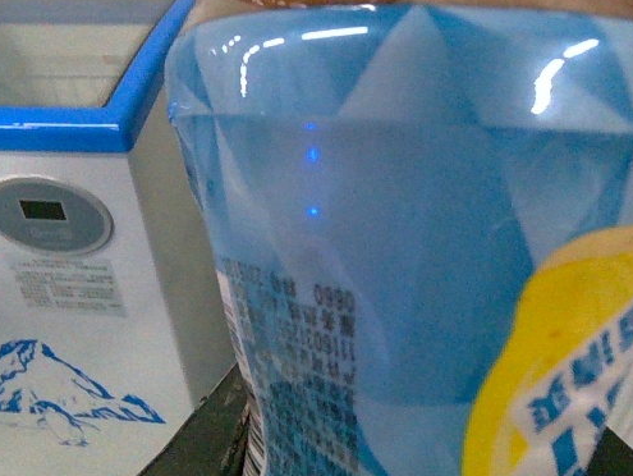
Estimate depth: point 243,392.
Around 8 cm.
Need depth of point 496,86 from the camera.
Around 5 cm.
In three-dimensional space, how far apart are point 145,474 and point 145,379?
Around 50 cm.
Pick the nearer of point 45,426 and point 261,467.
Point 261,467.
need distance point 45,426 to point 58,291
Around 22 cm.
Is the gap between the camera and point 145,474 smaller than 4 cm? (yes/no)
No.
